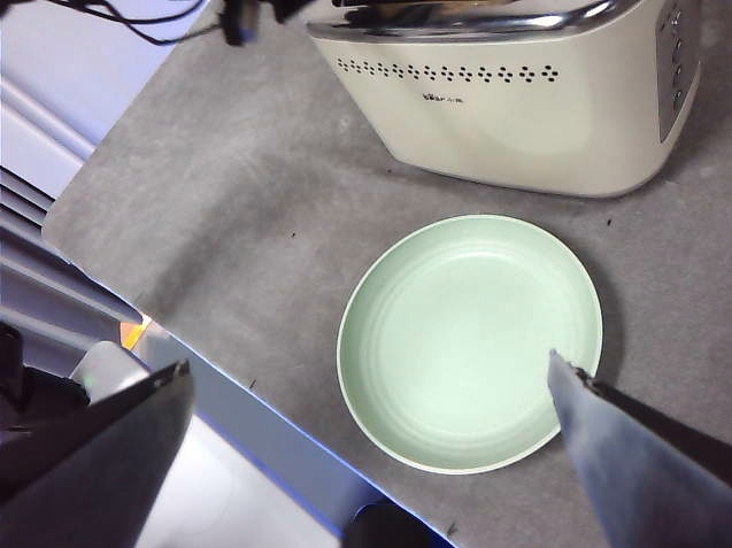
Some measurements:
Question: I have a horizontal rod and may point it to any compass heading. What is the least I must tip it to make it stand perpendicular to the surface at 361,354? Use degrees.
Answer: 52

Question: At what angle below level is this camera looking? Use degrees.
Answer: 51

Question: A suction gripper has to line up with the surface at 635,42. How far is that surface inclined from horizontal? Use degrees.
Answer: 89

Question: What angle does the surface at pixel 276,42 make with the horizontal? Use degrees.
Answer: 0

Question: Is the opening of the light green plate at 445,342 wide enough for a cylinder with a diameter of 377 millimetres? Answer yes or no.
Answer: No.

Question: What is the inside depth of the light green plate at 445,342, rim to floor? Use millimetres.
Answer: 22

